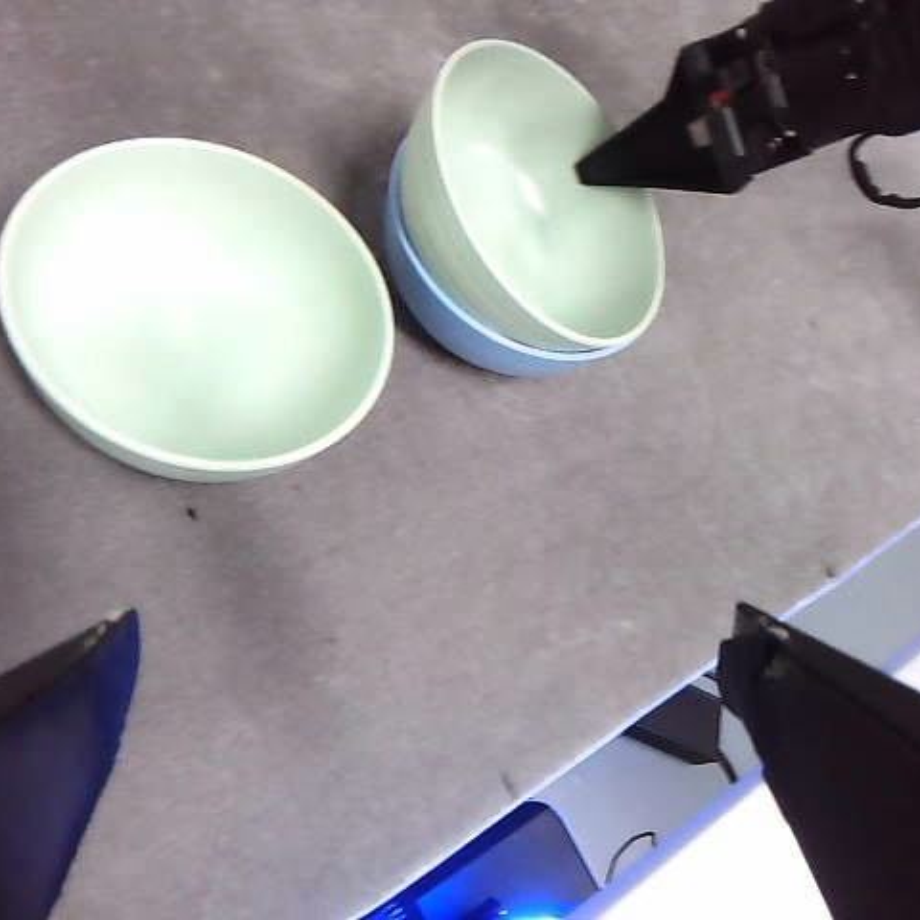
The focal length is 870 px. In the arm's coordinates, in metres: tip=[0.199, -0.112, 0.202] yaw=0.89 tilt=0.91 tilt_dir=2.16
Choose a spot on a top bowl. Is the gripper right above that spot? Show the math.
Top bowl: pixel (198, 311)
Where the gripper would land: (228, 801)
Error right in the picture ≈ -0.035 m
Error up in the picture ≈ 0.188 m
Picture right, in the arm's axes = (cos(yaw), sin(yaw)) = (cos(0.89), sin(0.89)) = (0.629, 0.777)
Picture up, in the arm's axes = (-sin(yaw), cos(yaw)) = (-0.777, 0.629)
Move = error right × picture right + error up × picture up = -0.035 × (0.629, 0.777) + 0.188 × (-0.777, 0.629) = (-0.168, 0.091) m
Goal = tip + move = (0.199, -0.112) + (-0.168, 0.091) = (0.031, -0.021) m
Distance to move = √((-0.168)² + 0.091²) = 0.191 m
Lined up (within 0.02 m)? 0.191 ≥ 0.02, so no
